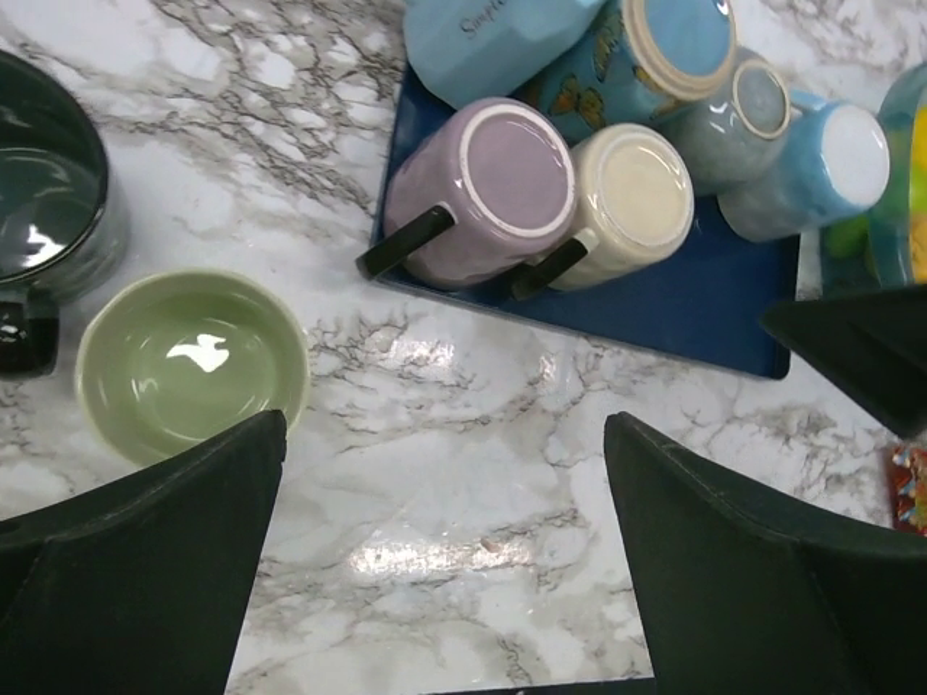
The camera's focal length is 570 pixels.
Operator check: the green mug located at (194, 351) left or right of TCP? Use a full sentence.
To grasp the green mug located at (194, 351), the jaws have to slide left.

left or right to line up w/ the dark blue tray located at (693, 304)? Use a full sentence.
Compared with the jaws, the dark blue tray is off to the right.

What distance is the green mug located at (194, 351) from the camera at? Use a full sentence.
The image puts the green mug located at (194, 351) at a depth of 12.0 in.

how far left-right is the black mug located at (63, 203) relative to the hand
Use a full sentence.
Laterally, the black mug located at (63, 203) lies away from the gripper tips by 7.7 in left.

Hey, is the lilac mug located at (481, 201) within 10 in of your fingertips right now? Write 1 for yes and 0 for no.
1

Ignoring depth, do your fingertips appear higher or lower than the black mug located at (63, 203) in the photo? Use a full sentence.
In the photo, the fingertips appear lower than the black mug located at (63, 203).

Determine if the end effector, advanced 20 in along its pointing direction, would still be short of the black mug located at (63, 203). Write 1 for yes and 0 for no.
0

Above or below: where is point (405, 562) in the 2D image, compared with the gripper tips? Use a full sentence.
In the 2D image, point (405, 562) is below the gripper tips.

